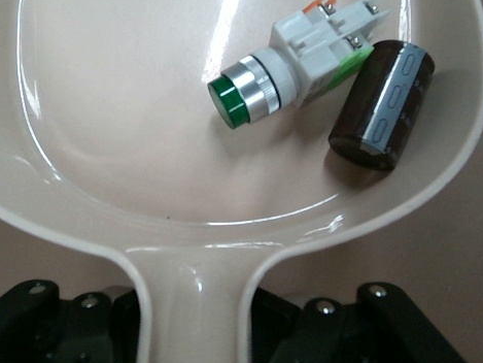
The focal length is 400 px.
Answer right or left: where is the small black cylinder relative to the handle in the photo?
Right
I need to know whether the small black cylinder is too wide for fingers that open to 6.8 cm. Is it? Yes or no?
No
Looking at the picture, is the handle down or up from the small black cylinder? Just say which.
Down
